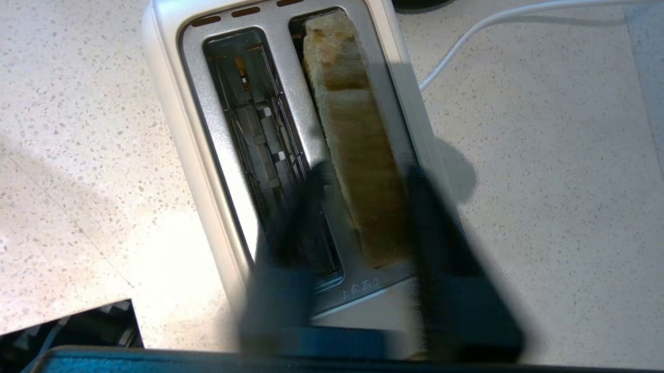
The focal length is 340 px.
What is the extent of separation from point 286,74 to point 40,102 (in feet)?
0.840

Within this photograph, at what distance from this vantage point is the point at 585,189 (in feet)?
1.230

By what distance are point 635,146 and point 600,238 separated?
117 millimetres

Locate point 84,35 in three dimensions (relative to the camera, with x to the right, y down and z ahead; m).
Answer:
(-0.214, -0.131, 0.290)

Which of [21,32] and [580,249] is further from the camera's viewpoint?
[580,249]

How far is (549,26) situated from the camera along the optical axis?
0.372 metres

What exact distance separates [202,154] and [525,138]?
1.137 feet

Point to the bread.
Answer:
(357, 156)

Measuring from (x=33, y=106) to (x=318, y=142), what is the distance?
0.277 meters

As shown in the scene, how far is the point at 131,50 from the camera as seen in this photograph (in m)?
0.296

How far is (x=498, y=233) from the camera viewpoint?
1.173 ft

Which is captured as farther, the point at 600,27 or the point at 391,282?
the point at 600,27

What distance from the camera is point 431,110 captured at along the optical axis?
1.142 ft

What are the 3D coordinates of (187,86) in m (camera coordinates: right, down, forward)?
(-0.065, -0.045, 0.150)

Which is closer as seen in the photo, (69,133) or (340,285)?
(340,285)

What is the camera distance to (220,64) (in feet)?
0.515

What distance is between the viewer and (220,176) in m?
0.152

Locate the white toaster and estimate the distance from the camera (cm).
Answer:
(206, 156), 15.1 cm

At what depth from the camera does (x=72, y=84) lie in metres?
0.288
